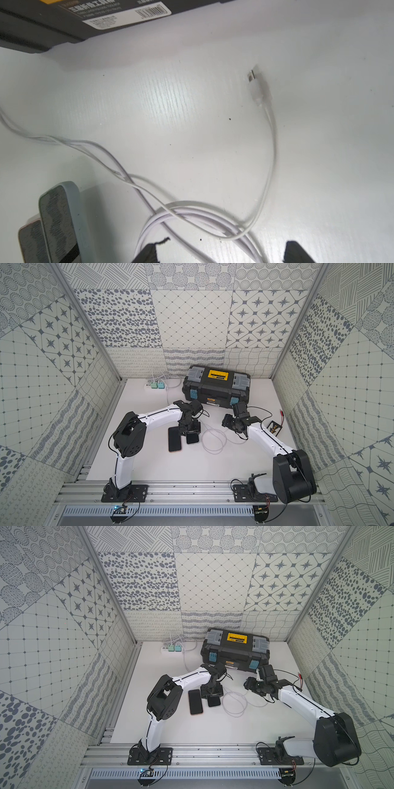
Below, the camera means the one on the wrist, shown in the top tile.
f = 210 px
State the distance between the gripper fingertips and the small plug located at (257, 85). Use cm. 12 cm
